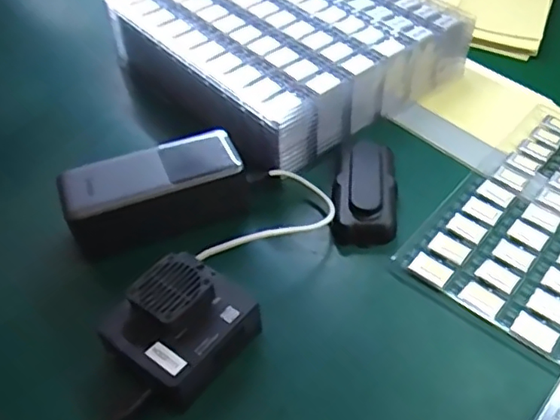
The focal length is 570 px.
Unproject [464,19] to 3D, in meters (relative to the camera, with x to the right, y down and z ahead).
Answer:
(0.184, -0.191, 0.548)

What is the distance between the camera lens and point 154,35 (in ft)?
1.820

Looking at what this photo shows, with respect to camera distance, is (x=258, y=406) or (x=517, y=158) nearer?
(x=258, y=406)

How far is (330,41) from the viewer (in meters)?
0.529

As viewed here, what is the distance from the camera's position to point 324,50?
0.519m

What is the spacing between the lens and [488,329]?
389mm

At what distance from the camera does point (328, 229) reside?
46.0 centimetres

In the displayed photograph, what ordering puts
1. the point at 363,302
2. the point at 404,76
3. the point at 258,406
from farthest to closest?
the point at 404,76, the point at 363,302, the point at 258,406

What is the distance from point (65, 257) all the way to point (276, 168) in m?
0.174

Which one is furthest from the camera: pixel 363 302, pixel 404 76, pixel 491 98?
pixel 491 98

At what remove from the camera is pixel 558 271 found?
1.358ft

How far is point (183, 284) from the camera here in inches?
15.04

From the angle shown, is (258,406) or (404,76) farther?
(404,76)

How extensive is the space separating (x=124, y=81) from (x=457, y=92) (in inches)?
13.76

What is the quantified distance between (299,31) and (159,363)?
1.076ft

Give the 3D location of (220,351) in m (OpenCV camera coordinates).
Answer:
(-0.036, 0.088, 0.372)

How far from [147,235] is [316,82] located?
186 millimetres

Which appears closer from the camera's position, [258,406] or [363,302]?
[258,406]

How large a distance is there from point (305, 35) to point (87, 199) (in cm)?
24.5

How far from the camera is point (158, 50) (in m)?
0.567

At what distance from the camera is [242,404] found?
367 mm

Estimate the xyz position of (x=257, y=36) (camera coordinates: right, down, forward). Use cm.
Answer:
(-2.0, -16.1, 53.7)

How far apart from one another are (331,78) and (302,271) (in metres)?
0.166
